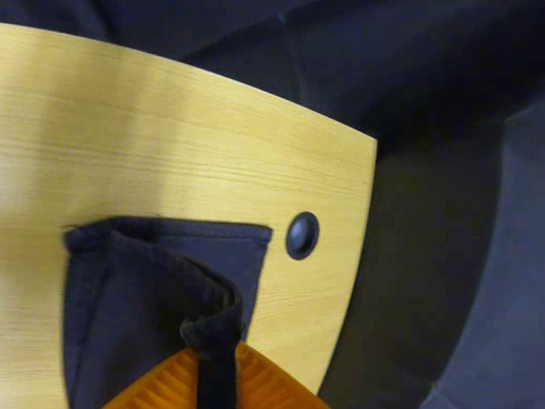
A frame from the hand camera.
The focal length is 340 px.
The photo places point (420, 182) at a depth of 0.390 meters.
Weighing the cuff seen at (211, 329) against point (103, 316) for camera distance, the nearer is the cuff seen at (211, 329).
Point (330, 138) sits 0.368 meters from the camera.
When point (35, 186) and point (308, 398) are compared by distance to the camera, the closer is point (308, 398).
The distance between the lens and point (47, 316) is 0.186 meters.
